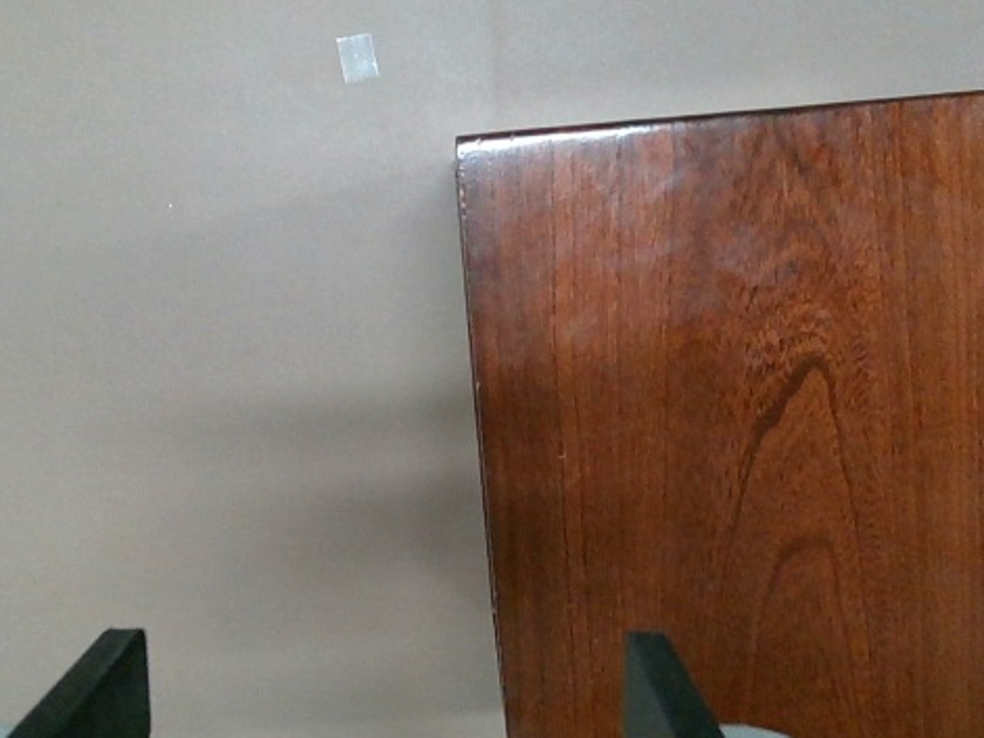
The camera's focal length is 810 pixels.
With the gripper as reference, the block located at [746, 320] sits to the right.
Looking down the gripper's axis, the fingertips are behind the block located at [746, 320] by 0.212 m.
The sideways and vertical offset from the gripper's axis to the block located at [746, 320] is 0.151 m right and 0.055 m up.
